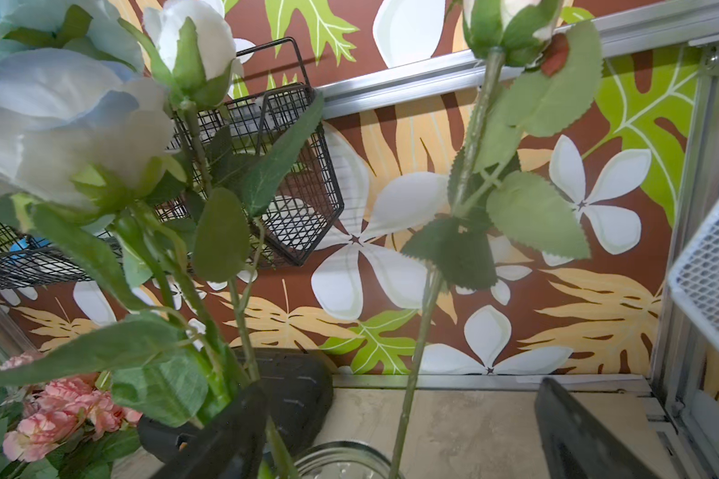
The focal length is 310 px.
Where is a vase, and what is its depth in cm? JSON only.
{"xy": [342, 467], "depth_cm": 16.8}
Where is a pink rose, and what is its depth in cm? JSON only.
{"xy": [39, 433], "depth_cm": 41.2}
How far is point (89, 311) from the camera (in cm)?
59.1
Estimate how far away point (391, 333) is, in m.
0.467
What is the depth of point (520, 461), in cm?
34.2
